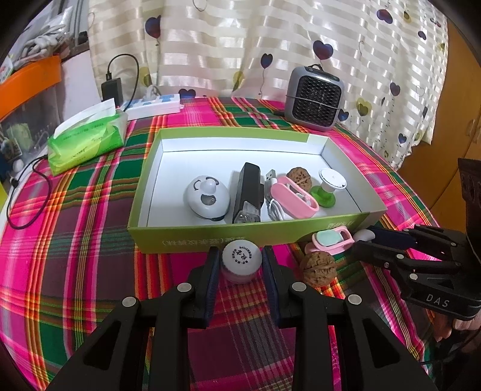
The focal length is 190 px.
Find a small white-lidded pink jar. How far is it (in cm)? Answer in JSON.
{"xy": [241, 261], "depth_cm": 11.5}
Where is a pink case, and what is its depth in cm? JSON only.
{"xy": [296, 197], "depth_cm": 16.0}
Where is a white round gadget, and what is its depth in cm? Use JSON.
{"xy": [207, 197], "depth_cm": 15.1}
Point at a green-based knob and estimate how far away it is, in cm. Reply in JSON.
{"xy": [329, 187], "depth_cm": 17.7}
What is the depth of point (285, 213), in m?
0.174
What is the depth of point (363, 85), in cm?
45.2
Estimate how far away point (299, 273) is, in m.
0.135
